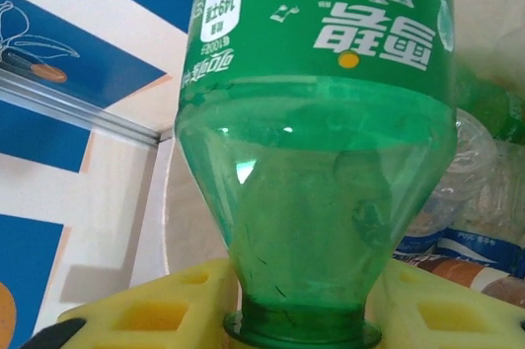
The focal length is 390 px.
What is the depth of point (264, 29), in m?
0.070
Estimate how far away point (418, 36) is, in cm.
7.3
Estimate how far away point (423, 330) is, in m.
0.061
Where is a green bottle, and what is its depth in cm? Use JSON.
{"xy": [315, 119], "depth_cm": 6.7}
